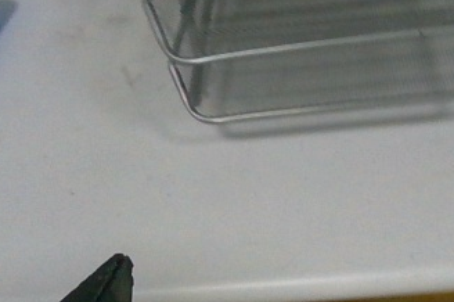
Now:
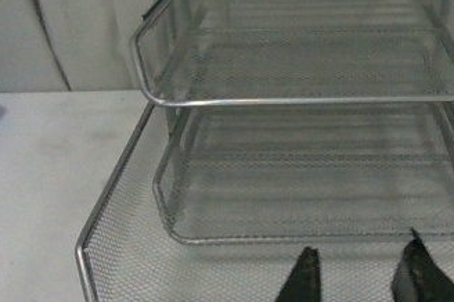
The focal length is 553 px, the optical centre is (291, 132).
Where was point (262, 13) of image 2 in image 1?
out of view
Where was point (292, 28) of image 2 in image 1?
out of view
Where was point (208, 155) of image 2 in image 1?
[227, 29]
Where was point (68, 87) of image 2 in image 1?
out of view
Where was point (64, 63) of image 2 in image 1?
out of view
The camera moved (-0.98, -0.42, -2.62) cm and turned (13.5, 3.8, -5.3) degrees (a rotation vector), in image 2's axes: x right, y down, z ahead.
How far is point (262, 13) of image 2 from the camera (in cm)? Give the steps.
Same point in image 1: out of view, so can't triangulate
Depth ≈ 68.7 cm
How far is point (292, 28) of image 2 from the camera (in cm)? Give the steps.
Same point in image 1: out of view, so can't triangulate
Depth ≈ 69.8 cm
